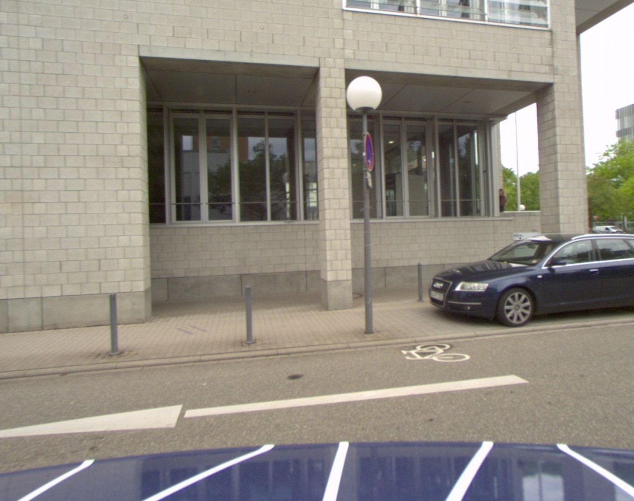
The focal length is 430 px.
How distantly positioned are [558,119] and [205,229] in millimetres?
8585

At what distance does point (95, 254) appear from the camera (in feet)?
25.0

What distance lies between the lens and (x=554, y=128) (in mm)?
9126

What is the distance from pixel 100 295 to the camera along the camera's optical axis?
764 centimetres

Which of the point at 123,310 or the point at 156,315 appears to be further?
the point at 156,315

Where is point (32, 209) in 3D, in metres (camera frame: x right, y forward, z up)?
(-4.71, 7.44, 0.70)

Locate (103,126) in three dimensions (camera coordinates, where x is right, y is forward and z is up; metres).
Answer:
(-3.78, 7.80, 2.22)

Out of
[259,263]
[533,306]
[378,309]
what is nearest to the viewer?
[533,306]

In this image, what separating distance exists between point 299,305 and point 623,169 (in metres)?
54.9

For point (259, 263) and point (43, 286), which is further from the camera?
point (259, 263)

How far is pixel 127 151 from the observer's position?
7.60 m

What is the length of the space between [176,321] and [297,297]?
10.4 feet

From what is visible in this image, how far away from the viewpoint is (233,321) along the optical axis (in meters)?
8.38

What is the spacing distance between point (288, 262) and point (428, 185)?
4568mm

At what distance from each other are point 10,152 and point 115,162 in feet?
5.17

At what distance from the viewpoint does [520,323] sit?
665 centimetres

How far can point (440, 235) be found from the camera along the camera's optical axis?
452 inches

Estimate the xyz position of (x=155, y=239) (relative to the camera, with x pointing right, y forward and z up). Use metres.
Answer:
(-3.71, 10.23, 0.28)

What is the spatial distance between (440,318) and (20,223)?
7.50 metres

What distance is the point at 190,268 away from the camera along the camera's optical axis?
10410 mm

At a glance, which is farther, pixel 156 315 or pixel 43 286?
pixel 156 315

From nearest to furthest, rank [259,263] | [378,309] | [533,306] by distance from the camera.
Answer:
[533,306] < [378,309] < [259,263]

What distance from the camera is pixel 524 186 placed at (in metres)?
32.9
